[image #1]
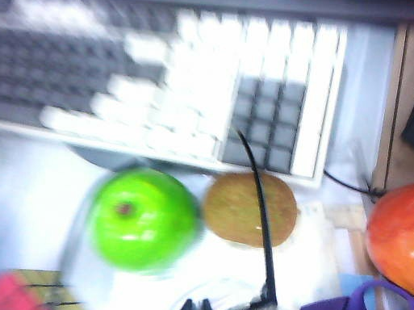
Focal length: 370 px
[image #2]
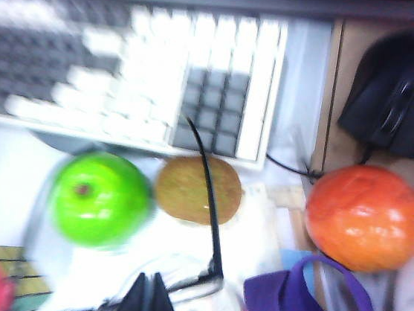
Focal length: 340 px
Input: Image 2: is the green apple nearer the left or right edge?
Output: Left
